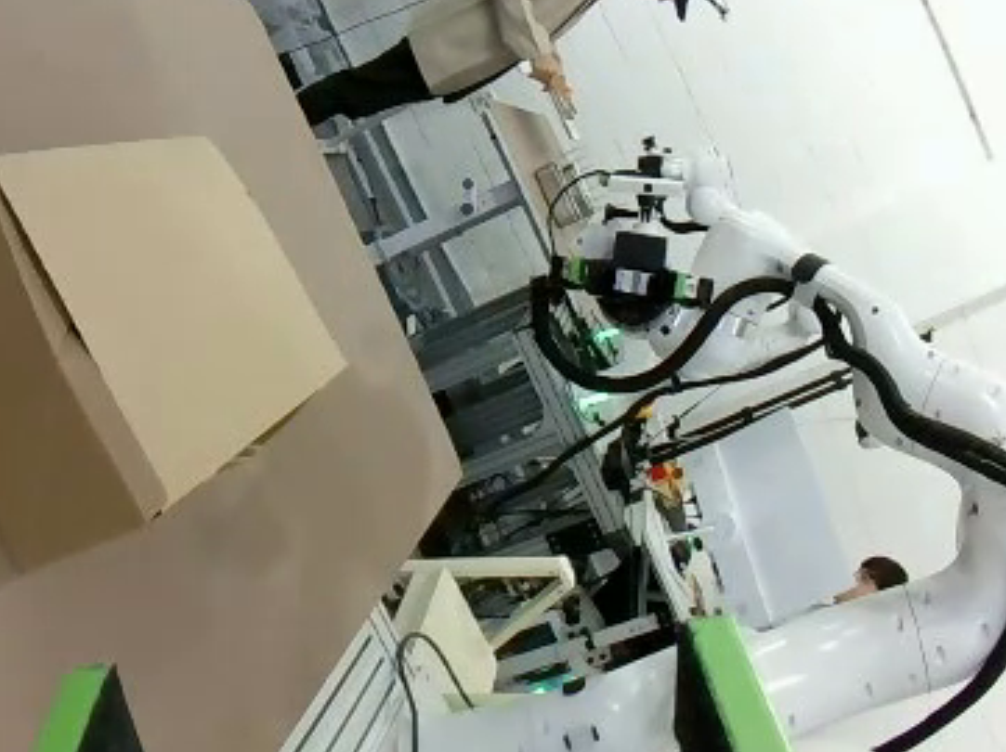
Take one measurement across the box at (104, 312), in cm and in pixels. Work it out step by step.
Real size ≈ 17.4 cm
Edges: (25, 153), (191, 485)
Apparent size = sqrt((191 - 25)^2 + (485 - 153)^2) = 371 px
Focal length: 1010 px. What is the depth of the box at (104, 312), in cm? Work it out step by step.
Depth = focal length * real size / apparent size = 1010 * 17.4 / 371 = 47.4 cm
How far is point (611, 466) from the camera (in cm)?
266.6
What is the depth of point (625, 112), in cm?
411.7
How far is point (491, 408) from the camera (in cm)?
292.7
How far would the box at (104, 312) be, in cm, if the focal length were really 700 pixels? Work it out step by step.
Depth = focal length * real size / apparent size = 700 * 17.4 / 371 = 32.8 cm
